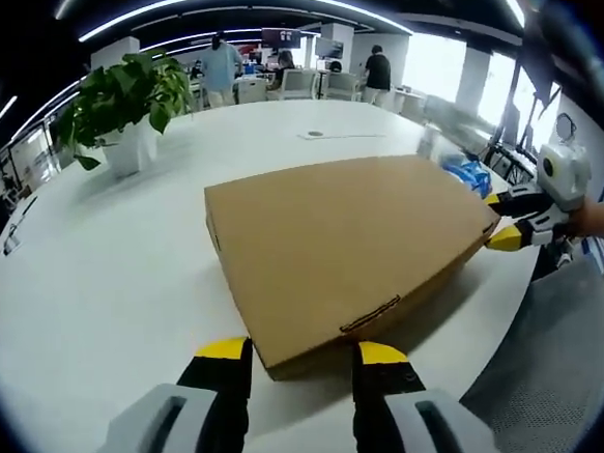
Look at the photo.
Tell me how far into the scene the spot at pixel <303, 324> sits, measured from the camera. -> 0.09 m
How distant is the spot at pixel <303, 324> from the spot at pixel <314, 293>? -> 0.02 m
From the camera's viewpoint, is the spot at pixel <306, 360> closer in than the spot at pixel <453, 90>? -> Yes
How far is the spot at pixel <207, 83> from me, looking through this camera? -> 2.01 m
